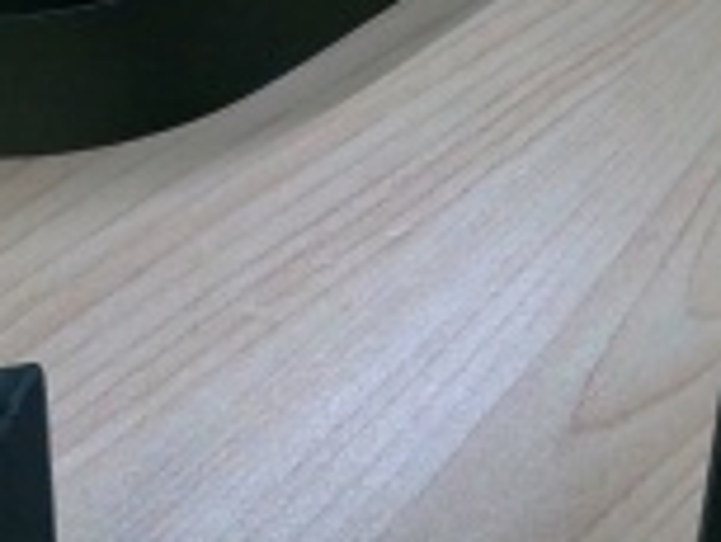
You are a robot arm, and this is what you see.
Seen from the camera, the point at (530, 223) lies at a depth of 7in.
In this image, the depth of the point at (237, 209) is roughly 7in.
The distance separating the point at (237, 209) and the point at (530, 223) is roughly 2in.
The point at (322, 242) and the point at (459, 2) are 3in apart.
